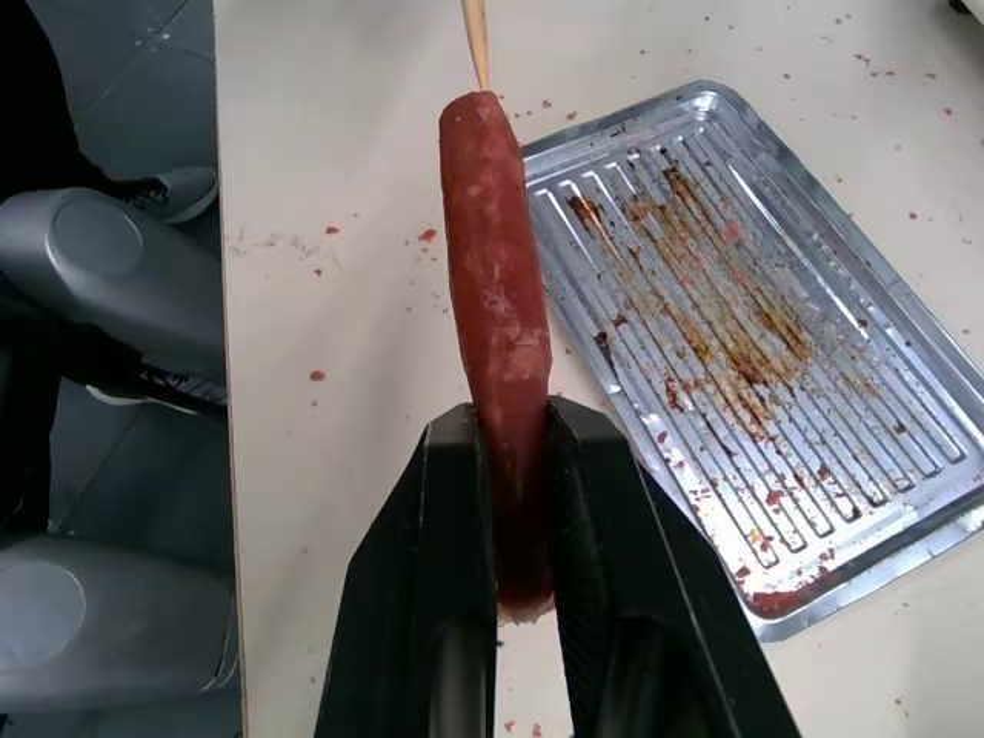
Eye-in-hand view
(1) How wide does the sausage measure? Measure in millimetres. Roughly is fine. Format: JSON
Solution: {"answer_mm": 13}
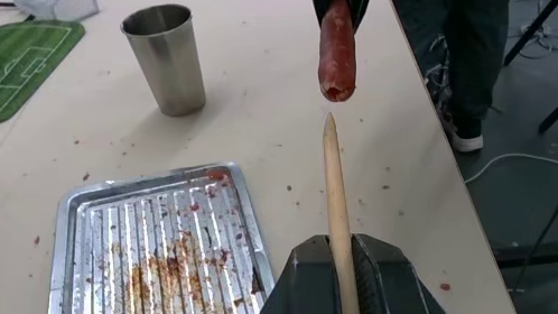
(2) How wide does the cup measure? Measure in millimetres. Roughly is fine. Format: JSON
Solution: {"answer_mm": 51}
